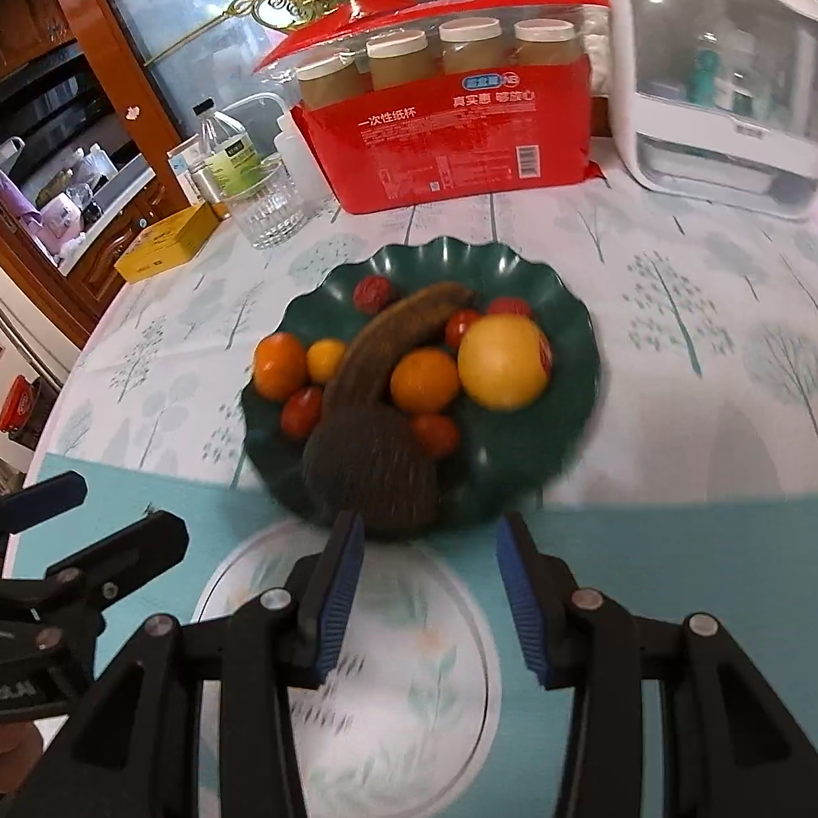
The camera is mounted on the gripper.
If this image were rotated 180 degrees, on which side of the large yellow fruit at column 502, row 357 would the red tomato at column 301, row 413 be, right or left?
[A] left [B] right
[B] right
Counting sideways only, which of the large yellow fruit at column 502, row 357 or the red tomato at column 301, row 413 sits farther from the right side of the frame?
[A] the red tomato [B] the large yellow fruit
[A] the red tomato
